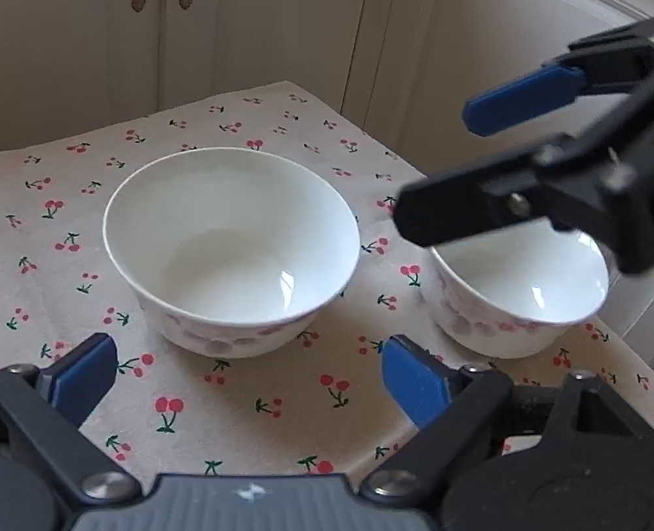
Prompt: Checking: how far is the smaller bowl near [518, 297] from my camera right now? Roughly is fine.
Response: 275 mm

Prompt: Tell me how far into the scene the larger bowl near [229, 244] sits, measured from the camera. Roughly is fine.
Response: 253 mm

Prompt: Looking at this photo, what's the depth of point [275, 215]? Roughly is fine.
Response: 243 mm

Prompt: From this vantage point, how far off is point [25, 205]? Roughly is fine.
Response: 252 mm

Prompt: Is point [211, 449] nearer to the camera than point [203, 121], or the other way round?
Response: Point [211, 449]

Prompt: Point [350, 306] and point [10, 112]: which of them is farther from the lens?
Response: Point [10, 112]

Prompt: For this image, determine the depth of point [198, 359]. Roughly is fine.
Response: 212 mm

Prompt: How far would I have to move to get from point [211, 449] to point [25, 205] in a straight line? Roughly is fine.
Response: 187 mm

